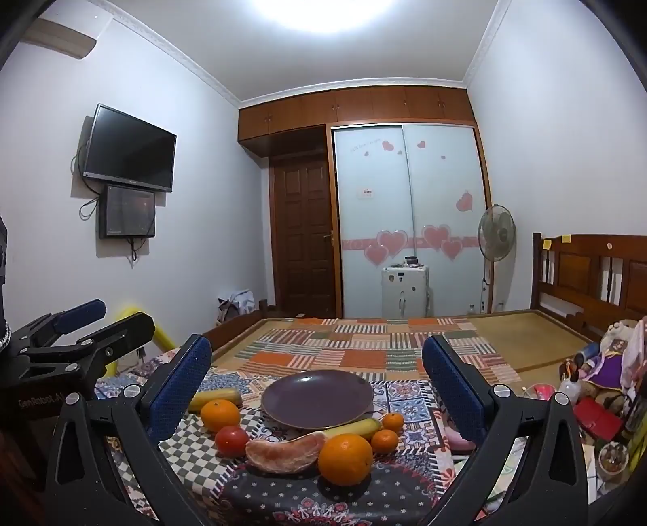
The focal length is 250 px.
How far into the scene is pixel 307,272, counting from the camera?
Answer: 10.1 ft.
Camera distance of pixel 217,359?
Answer: 3.3 ft.
Compute the depth of pixel 243,113 in camera coordinates.
Answer: 8.0 ft.
Depth difference? pixel 204,180 vs. pixel 427,424.
Answer: 5.4 ft.
How far does pixel 428,276 lie from the point of view of this shot?
Answer: 6.4 ft.
Depth reading at pixel 280,302?
Answer: 10.5 ft.
Can you measure pixel 307,272 to pixel 428,276?
Answer: 5.0 ft.
